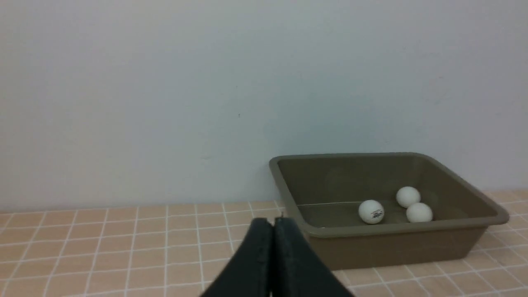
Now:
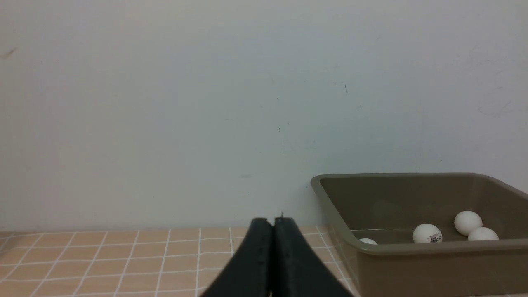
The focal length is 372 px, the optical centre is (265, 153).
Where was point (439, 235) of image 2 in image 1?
[380, 210]
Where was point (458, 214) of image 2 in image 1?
[399, 189]
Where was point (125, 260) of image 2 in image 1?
[97, 239]
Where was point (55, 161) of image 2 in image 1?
[21, 145]
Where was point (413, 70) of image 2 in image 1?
[366, 60]
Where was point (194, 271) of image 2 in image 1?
[162, 248]
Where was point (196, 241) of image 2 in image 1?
[164, 218]
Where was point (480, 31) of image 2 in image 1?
[428, 25]
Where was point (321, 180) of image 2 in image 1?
[279, 162]
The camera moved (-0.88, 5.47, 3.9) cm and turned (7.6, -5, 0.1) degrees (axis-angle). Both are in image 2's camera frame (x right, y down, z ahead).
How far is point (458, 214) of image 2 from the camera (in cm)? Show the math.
Match in image 1: (399, 189)
Lens distortion: small
With the camera's turn undone = (399, 189) rotated by (-7.6, 5, -0.1) degrees = (441, 242)
Parallax in y = 242 - 214 = 28 px
Pixels from centre = 242 - 153 = 89 px
Depth = (focal length * move down - pixels from centre * move ahead) / parallax = (372 * 5.47 - 89 * 3.9) / 28 = (2034.84 - 347.1) / 28 = 1687.74 / 28 = 60.3 cm
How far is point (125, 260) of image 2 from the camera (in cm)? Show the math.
Match in image 1: (97, 239)
Lens distortion: small
With the camera's turn undone = (97, 239) rotated by (-7.6, 5, -0.1) degrees = (129, 289)
Parallax in y = 289 - 260 = 29 px
Pixels from centre = 289 - 153 = 136 px
Depth = (focal length * move down - pixels from centre * move ahead) / parallax = (372 * 5.47 - 136 * 3.9) / 29 = (2034.84 - 530.4) / 29 = 1504.44 / 29 = 51.9 cm
